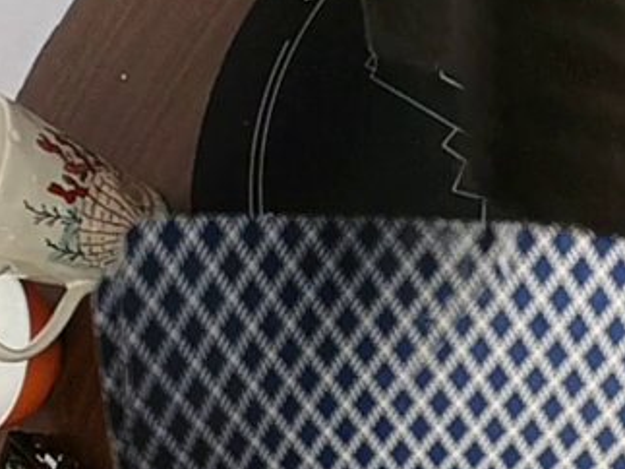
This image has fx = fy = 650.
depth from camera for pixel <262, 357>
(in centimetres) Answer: 6.2 centimetres
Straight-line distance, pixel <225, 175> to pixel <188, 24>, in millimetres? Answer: 139 millimetres
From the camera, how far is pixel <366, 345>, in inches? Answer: 2.4 inches
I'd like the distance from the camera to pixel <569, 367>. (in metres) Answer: 0.060 metres
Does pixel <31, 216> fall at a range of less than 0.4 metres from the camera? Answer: yes
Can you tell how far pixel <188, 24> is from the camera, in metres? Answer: 0.461 metres
